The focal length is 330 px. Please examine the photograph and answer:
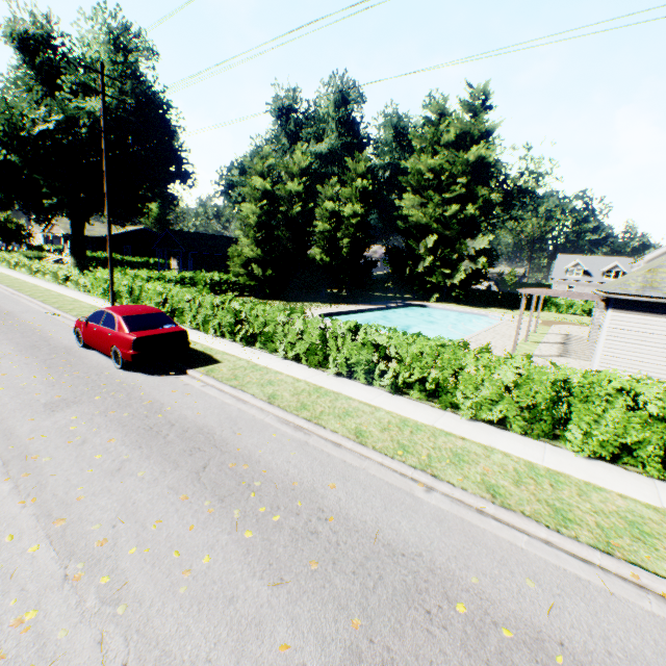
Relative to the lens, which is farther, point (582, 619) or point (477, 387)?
point (477, 387)

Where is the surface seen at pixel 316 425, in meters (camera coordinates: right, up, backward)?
(-0.36, -2.04, -7.36)

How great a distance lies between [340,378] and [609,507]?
6.80 metres

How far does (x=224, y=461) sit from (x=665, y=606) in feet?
20.7

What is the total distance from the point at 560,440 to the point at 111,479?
30.3ft

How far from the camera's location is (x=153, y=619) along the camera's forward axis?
3.31 meters

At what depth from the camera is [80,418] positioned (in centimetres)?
694

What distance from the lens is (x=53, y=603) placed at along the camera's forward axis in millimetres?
3383

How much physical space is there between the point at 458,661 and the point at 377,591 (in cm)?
95

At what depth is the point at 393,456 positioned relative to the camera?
252 inches

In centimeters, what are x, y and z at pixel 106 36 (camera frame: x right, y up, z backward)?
(-1842, 2409, -2709)

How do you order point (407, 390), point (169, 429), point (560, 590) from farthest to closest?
1. point (407, 390)
2. point (169, 429)
3. point (560, 590)

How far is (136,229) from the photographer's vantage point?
53.3 m

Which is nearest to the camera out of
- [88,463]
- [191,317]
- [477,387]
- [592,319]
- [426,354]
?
[88,463]

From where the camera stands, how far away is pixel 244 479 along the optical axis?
553 centimetres

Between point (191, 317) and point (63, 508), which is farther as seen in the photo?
point (191, 317)

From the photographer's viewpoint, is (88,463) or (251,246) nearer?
(88,463)

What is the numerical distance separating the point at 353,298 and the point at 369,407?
2992 cm

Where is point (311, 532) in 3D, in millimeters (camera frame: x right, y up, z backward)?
(-293, -2733, -4566)

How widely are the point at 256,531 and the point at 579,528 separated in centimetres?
471

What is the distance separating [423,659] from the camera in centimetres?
318

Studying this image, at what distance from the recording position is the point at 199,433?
6801 millimetres

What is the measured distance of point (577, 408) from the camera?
704cm
